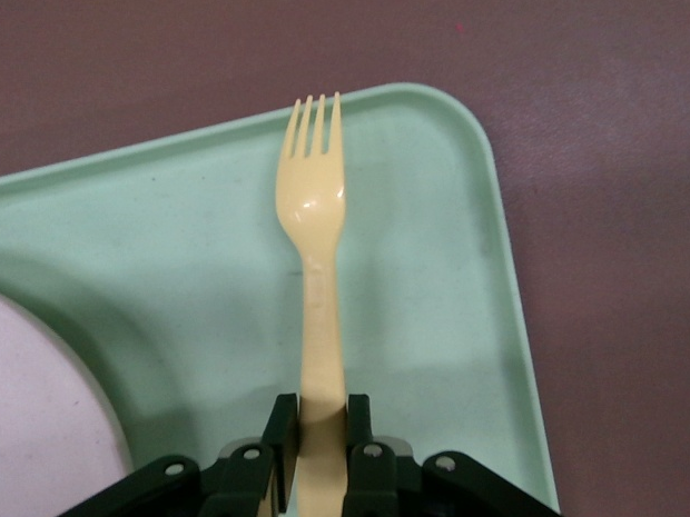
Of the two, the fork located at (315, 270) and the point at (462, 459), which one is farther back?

the fork located at (315, 270)

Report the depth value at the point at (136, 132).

0.178 metres

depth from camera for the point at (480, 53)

0.170 metres

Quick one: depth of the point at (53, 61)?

0.178 metres

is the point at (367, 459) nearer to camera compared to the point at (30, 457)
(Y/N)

Y

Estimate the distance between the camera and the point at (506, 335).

0.171 metres

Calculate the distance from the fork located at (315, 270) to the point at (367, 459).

0.065 metres

